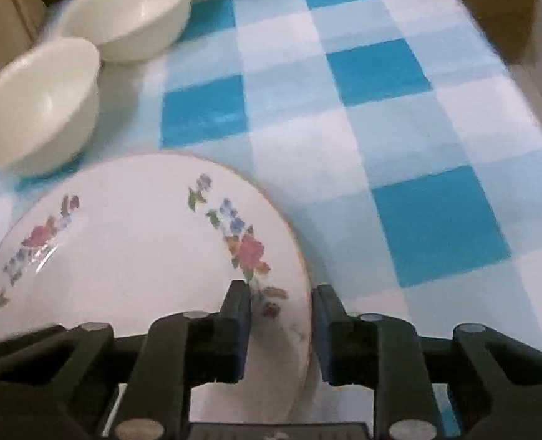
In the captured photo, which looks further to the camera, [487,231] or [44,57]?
[44,57]

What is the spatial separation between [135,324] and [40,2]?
16.00 inches

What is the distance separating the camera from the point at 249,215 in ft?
0.58

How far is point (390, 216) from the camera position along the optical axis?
216mm

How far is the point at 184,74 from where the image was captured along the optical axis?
12.04 inches

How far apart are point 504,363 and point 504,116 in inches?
7.67

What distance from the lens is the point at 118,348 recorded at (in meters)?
0.09

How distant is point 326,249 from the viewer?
214 millimetres

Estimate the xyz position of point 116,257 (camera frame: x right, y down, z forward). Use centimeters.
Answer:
(-7.0, 1.8, 20.3)

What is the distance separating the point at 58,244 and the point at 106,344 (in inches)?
5.62

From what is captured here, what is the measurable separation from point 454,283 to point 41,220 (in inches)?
7.71

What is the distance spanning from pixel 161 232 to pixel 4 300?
0.285 feet

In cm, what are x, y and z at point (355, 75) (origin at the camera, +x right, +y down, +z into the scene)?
(5.2, -8.7, 27.0)

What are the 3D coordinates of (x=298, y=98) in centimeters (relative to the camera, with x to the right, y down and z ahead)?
(1.6, -7.2, 26.9)

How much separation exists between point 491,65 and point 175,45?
0.23m

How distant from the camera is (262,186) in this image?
241 mm

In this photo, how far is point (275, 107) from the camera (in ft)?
0.89

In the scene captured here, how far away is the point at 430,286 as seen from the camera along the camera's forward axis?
194 mm

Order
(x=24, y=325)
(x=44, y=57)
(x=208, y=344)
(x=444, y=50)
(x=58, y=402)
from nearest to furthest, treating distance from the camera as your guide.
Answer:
(x=58, y=402) → (x=208, y=344) → (x=24, y=325) → (x=444, y=50) → (x=44, y=57)

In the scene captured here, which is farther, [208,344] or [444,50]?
[444,50]

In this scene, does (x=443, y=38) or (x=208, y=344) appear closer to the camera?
(x=208, y=344)

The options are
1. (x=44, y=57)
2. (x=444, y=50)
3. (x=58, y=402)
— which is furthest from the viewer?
(x=44, y=57)

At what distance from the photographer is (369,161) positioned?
235 mm
